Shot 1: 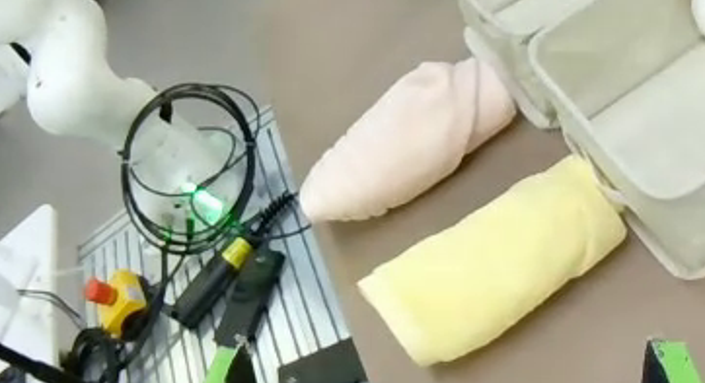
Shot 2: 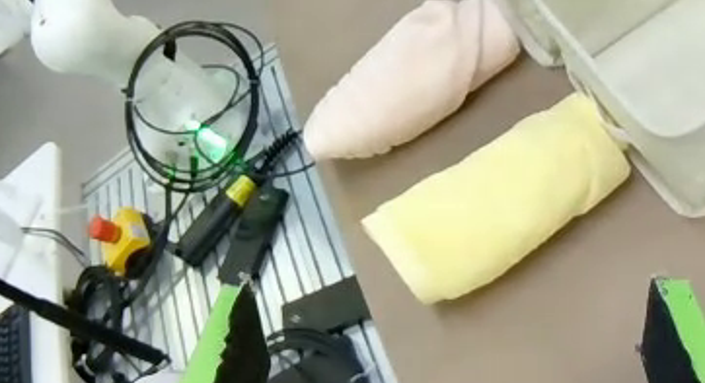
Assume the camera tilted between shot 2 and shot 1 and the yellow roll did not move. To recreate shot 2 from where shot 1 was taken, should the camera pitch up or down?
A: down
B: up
A
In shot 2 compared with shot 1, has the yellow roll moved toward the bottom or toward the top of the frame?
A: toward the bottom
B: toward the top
B
